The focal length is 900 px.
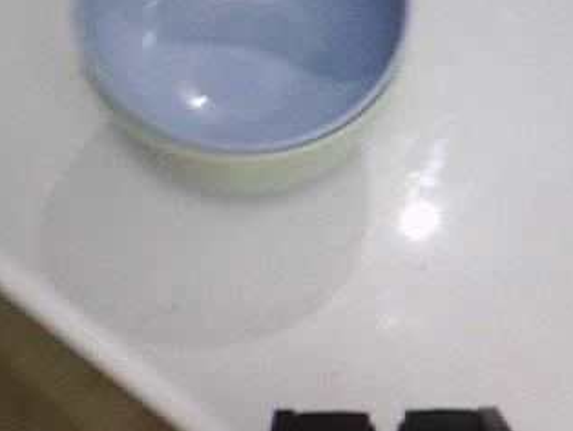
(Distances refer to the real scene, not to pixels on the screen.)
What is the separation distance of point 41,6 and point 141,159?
0.360 feet

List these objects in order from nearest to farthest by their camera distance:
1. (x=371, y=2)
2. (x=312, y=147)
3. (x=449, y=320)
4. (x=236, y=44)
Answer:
1. (x=312, y=147)
2. (x=449, y=320)
3. (x=371, y=2)
4. (x=236, y=44)

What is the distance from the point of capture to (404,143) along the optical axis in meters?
0.421

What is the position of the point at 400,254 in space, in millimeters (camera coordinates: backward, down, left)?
(-388, 17, -50)

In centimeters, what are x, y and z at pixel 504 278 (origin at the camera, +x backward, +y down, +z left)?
(-38.1, 2.7, -9.4)

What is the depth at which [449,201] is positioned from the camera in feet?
1.322

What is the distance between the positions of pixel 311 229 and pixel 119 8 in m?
0.125

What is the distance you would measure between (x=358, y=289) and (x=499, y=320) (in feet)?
0.199

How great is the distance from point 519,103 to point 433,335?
13.6 cm

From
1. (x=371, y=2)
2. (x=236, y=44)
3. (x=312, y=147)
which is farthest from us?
(x=236, y=44)

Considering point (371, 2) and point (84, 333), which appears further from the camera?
point (371, 2)

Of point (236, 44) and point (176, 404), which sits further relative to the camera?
point (236, 44)

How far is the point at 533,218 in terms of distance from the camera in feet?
1.306

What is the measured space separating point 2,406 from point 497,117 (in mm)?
885

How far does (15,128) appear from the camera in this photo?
1.393ft

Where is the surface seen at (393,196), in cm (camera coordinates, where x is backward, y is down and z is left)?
(-40.5, -0.9, -4.8)

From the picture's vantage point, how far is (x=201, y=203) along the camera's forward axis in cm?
40.2

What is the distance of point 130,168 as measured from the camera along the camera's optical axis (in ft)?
1.355

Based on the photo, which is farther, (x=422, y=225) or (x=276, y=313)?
(x=422, y=225)

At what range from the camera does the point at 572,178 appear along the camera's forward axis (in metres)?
0.411

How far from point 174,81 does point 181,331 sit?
4.72 inches

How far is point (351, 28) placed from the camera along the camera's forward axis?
16.00 inches

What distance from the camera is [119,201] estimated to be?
40.3 cm
